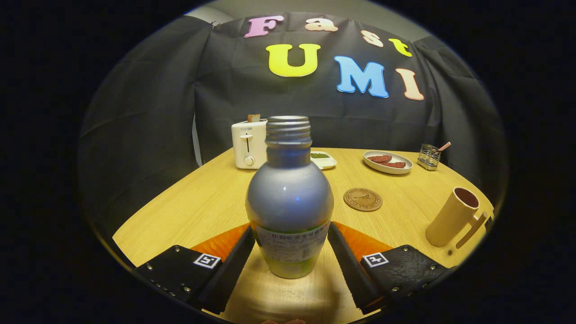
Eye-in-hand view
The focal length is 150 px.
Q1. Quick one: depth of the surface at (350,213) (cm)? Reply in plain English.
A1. The surface at (350,213) is at a depth of 25.2 centimetres.

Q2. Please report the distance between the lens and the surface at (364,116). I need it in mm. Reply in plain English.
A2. The depth of the surface at (364,116) is 708 millimetres.

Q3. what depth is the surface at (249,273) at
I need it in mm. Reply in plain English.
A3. The surface at (249,273) appears at a camera distance of 138 millimetres.

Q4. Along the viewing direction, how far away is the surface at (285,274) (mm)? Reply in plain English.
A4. In this image, the depth of the surface at (285,274) is roughly 123 millimetres.

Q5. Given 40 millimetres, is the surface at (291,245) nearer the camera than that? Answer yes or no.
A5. No.

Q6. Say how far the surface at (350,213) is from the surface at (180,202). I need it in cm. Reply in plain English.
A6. The surface at (350,213) and the surface at (180,202) are 39.3 centimetres apart.

